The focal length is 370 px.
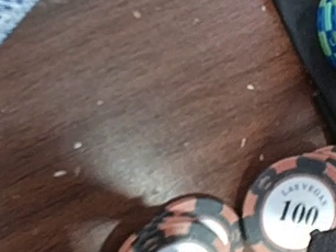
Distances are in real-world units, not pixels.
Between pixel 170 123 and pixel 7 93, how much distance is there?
0.050 metres

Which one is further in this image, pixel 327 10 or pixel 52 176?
pixel 327 10

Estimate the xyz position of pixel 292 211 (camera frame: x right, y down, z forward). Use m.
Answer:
(0.043, 0.030, 0.119)

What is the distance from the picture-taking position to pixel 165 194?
0.118 m

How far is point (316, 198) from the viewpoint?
11.9cm

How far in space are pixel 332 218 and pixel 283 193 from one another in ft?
0.068

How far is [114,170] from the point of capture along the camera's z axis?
0.362ft

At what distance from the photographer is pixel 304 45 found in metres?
0.131

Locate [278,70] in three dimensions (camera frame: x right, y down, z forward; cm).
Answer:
(4.1, -2.0, 13.0)

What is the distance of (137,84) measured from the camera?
111 millimetres

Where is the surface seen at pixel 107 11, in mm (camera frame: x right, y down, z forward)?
(-18, -34, 105)

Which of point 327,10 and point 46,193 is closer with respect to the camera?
point 46,193

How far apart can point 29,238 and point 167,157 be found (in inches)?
1.96

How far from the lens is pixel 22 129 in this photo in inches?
3.90

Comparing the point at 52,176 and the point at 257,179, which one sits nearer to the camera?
the point at 52,176

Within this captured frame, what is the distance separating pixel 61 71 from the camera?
0.333 ft

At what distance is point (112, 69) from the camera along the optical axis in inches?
4.22

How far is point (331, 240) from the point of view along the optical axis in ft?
0.306

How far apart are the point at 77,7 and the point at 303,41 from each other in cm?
8.4

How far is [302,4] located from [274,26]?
16mm
